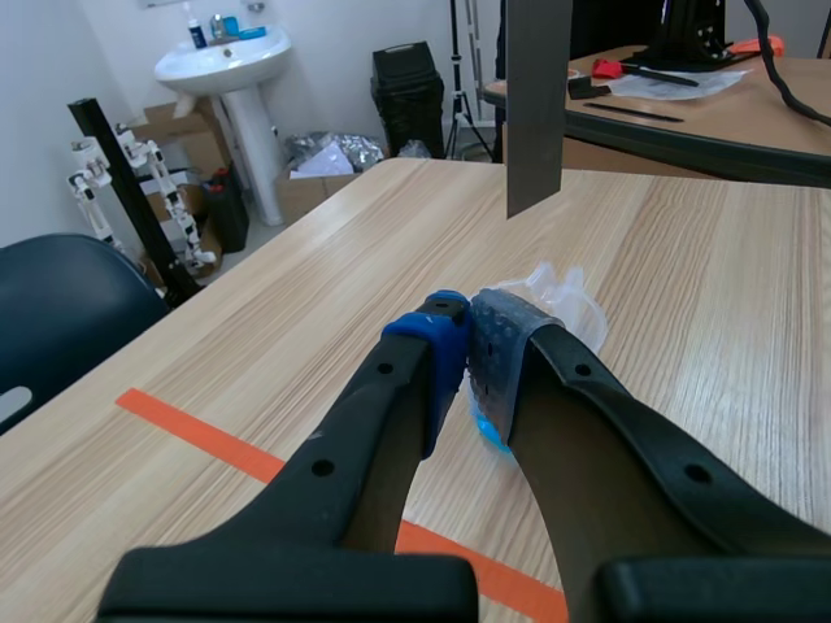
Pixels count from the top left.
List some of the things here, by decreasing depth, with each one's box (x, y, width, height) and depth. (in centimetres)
- black tripod: [445, 0, 47, 160]; 240.2 cm
- cardboard box: [277, 170, 83, 56]; 226.5 cm
- cardboard box: [132, 99, 99, 80]; 223.3 cm
- black trash bin: [371, 42, 73, 116]; 222.9 cm
- cardboard box: [140, 171, 68, 51]; 215.3 cm
- soap dispenser bottle: [184, 1, 24, 48]; 212.6 cm
- white pedestal sink: [156, 26, 135, 200]; 203.3 cm
- dark blue chair: [0, 235, 167, 199]; 58.7 cm
- orange tape strip: [117, 389, 450, 234]; 27.5 cm

